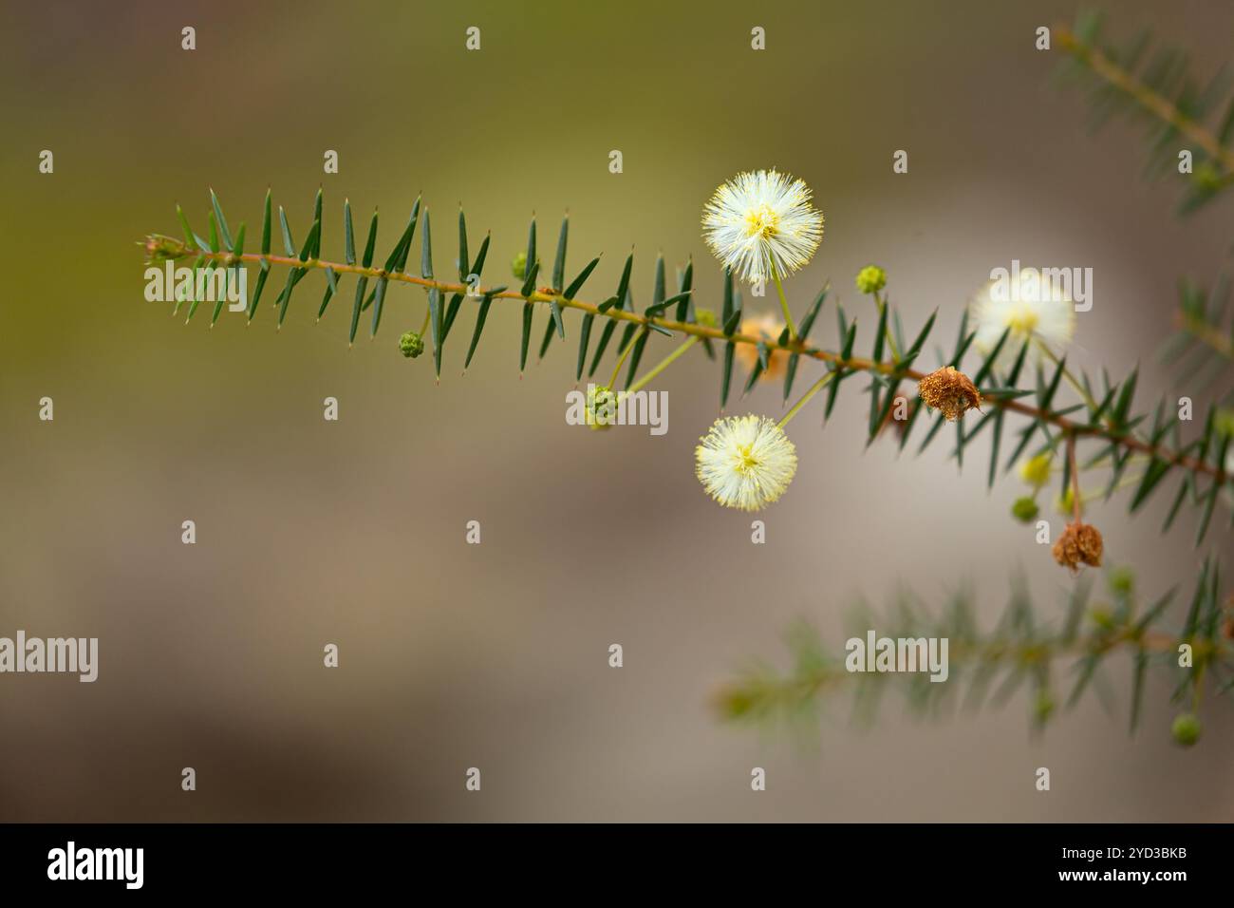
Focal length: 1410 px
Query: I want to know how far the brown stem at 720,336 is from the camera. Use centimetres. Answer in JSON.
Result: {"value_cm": 13.5}
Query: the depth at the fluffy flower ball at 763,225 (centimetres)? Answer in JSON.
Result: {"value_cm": 14.0}
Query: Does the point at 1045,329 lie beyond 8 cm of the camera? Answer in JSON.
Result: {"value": true}
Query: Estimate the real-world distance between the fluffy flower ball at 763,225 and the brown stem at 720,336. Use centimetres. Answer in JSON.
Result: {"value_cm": 1.3}
